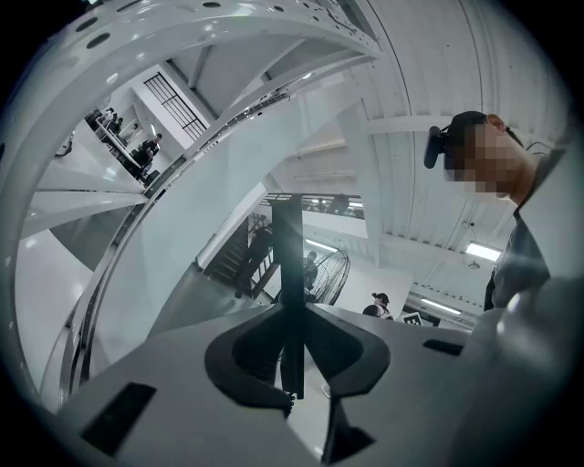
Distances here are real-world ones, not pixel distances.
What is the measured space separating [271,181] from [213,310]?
214.07 inches

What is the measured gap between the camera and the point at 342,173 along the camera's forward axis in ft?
14.102

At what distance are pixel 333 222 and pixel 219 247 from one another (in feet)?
8.165

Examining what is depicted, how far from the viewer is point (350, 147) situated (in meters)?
1.324

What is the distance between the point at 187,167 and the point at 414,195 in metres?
2.338

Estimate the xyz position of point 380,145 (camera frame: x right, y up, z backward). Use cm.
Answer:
(104.8, 105.4, -129.0)

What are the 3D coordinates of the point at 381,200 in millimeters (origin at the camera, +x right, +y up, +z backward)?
(1423, 543, -1900)

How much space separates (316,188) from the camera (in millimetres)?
5125

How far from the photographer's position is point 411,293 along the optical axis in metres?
3.121

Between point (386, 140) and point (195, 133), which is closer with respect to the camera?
point (386, 140)

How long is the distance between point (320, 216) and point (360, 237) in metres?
1.163

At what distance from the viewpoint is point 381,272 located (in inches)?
118.43

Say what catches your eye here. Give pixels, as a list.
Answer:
- handset (287, 260)

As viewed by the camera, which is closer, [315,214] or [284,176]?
[315,214]

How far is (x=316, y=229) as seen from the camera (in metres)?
3.540

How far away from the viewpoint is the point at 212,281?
219.7 cm

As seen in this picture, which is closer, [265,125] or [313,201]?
[265,125]

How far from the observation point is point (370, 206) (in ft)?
6.160
